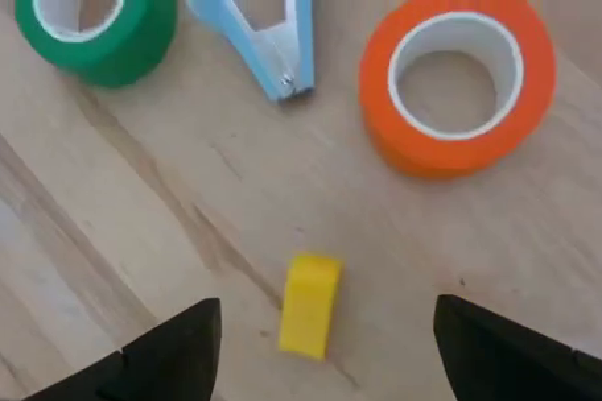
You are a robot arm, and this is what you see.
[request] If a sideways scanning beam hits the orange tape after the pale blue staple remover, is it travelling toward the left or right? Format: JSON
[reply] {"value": "right"}
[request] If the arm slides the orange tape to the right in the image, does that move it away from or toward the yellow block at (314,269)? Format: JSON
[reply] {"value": "away from"}
